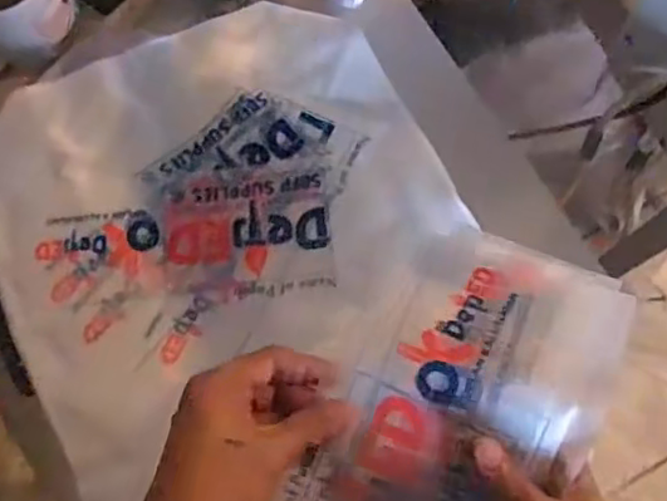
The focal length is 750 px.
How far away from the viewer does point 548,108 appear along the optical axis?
117.3cm

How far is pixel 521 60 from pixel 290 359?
85.1 cm

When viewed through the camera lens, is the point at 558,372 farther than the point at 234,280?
No

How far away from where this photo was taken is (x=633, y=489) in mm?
1209

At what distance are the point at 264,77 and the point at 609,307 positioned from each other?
331 mm

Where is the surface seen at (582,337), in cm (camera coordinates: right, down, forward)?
(14.7, 5.0, 44.6)

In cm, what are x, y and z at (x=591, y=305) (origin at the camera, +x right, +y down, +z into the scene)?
(15.8, 3.3, 45.8)

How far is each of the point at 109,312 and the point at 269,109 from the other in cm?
19.9

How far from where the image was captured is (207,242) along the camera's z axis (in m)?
0.591

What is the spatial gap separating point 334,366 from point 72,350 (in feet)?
0.711

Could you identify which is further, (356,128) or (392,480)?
(356,128)

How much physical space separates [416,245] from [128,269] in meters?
0.218

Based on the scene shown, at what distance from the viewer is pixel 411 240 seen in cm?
56.3

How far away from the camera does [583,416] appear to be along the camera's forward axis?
0.428 m

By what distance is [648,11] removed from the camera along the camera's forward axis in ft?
1.992

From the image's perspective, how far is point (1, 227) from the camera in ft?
1.952

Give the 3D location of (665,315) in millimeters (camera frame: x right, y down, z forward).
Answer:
(568, 109, 1278)

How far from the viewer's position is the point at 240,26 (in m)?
0.637

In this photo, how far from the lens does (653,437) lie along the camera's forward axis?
123.1 centimetres

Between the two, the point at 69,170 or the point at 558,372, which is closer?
the point at 558,372

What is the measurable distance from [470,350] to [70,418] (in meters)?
0.300
